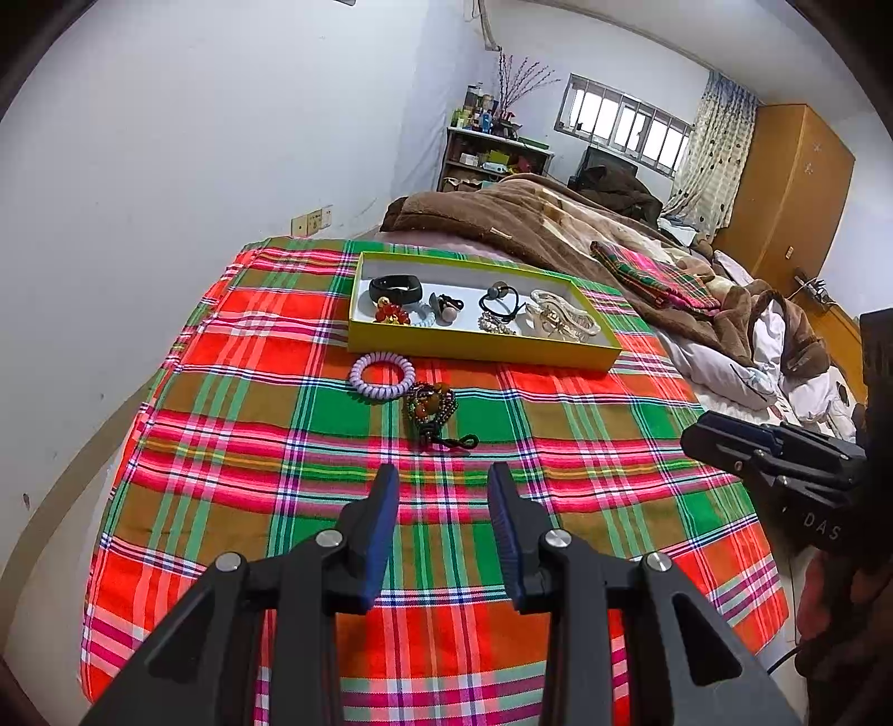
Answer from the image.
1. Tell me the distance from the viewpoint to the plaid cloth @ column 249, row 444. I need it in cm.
Measured from the camera, the plaid cloth @ column 249, row 444 is 20.4 cm away.
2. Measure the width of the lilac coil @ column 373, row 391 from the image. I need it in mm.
The lilac coil @ column 373, row 391 has a width of 52 mm.
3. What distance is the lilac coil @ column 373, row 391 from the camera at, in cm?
The range from the camera to the lilac coil @ column 373, row 391 is 25.5 cm.
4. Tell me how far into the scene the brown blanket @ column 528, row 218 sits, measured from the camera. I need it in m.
From the lens, the brown blanket @ column 528, row 218 is about 0.719 m away.
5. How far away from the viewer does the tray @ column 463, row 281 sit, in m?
The tray @ column 463, row 281 has a depth from the camera of 0.413 m.
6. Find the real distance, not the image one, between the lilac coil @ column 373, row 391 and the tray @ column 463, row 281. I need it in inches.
The distance separating the lilac coil @ column 373, row 391 and the tray @ column 463, row 281 is roughly 8.7 in.
